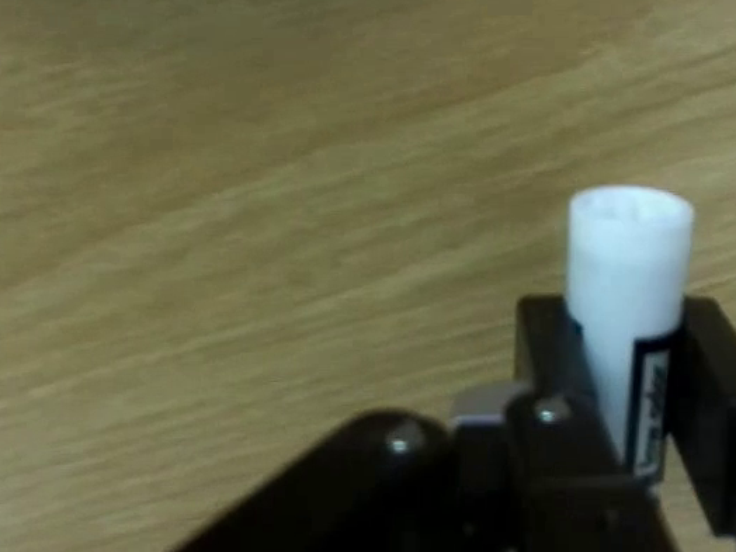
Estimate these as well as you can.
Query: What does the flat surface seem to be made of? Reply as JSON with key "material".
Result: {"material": "wood"}
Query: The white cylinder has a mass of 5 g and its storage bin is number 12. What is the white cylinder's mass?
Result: The white cylinder's mass is 5 g.
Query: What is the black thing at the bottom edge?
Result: It is a gripper, probably the one the camera is mounted on.
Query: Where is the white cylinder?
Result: Between the black gripper jaws
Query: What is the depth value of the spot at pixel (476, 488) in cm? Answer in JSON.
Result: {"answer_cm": 12.1}
